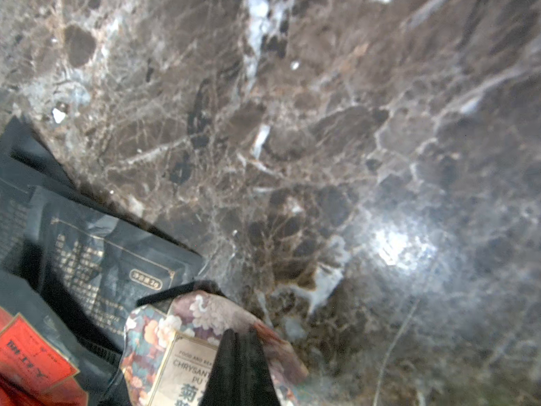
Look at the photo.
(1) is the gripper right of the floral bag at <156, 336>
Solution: Yes.
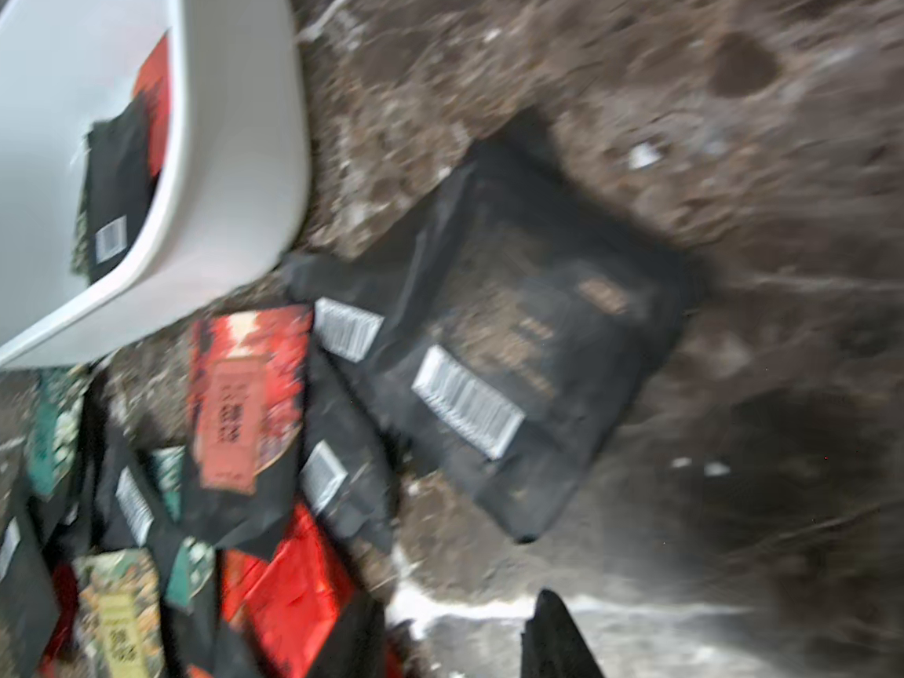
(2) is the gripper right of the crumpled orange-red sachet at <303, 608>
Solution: Yes.
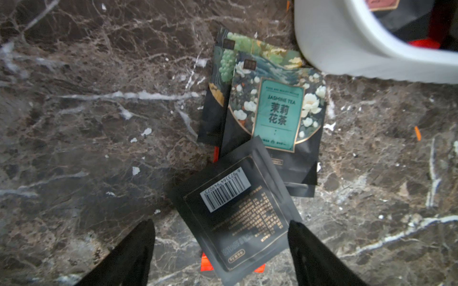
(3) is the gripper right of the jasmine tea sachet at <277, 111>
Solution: No.
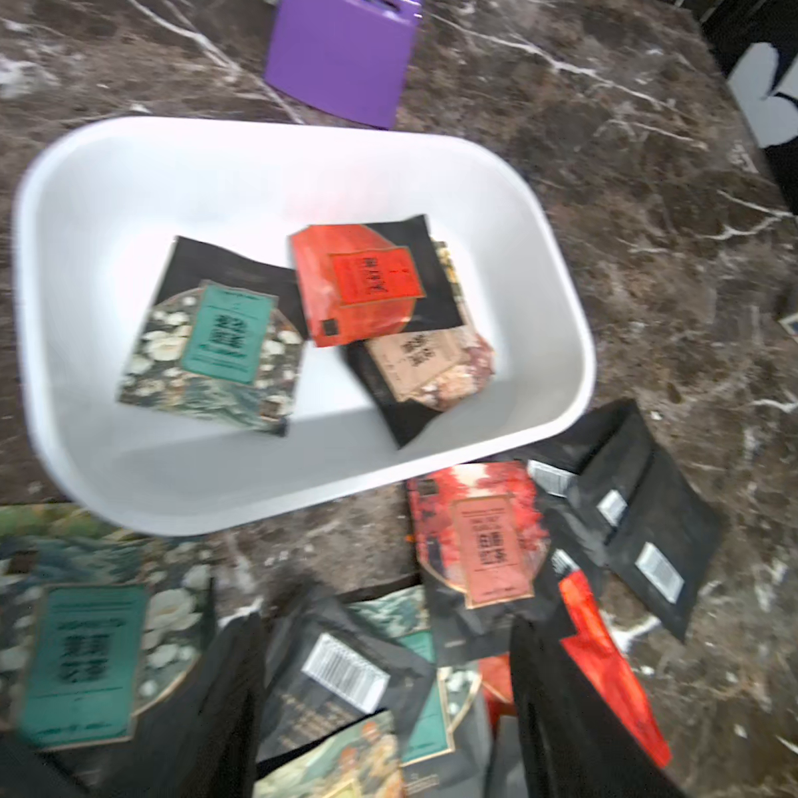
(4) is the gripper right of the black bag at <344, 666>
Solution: Yes.
